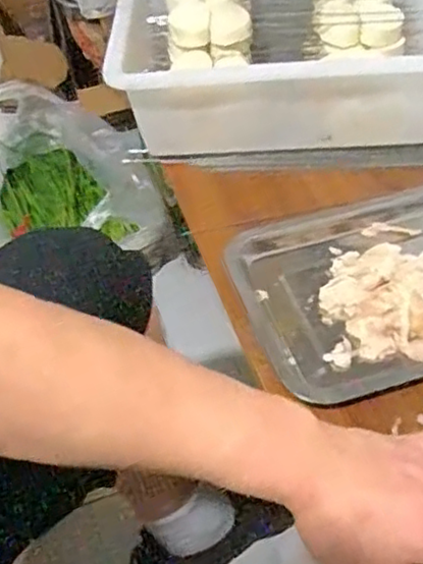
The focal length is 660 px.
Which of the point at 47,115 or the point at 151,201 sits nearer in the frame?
the point at 151,201

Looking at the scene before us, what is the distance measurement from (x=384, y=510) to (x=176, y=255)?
72.1 cm

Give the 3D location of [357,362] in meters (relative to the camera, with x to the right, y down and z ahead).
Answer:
(0.130, 0.072, 0.607)

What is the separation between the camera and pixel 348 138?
763mm

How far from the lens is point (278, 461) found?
39.9 cm

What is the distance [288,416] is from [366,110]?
0.440 m

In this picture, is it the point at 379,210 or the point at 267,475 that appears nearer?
the point at 267,475

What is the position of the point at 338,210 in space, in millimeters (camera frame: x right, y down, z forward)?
(139, -79, 726)

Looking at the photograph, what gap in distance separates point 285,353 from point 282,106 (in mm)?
289

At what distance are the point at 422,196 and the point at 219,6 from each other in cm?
31.4

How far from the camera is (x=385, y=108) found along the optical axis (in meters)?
0.735

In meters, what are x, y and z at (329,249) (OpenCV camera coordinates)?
(0.122, -0.034, 0.691)

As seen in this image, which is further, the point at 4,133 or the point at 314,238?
the point at 4,133

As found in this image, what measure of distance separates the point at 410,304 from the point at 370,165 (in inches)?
8.85

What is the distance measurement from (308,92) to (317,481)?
45.1 cm

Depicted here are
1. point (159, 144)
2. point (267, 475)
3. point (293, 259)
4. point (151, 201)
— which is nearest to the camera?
point (267, 475)

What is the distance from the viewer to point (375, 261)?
644mm

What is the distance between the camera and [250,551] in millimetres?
793

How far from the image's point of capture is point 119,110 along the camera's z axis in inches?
46.73

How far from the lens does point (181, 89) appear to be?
711mm

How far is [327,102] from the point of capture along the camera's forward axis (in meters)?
0.725

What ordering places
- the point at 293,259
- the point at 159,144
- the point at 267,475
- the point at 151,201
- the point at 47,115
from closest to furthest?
the point at 267,475, the point at 293,259, the point at 159,144, the point at 151,201, the point at 47,115

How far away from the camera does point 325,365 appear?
0.604 m
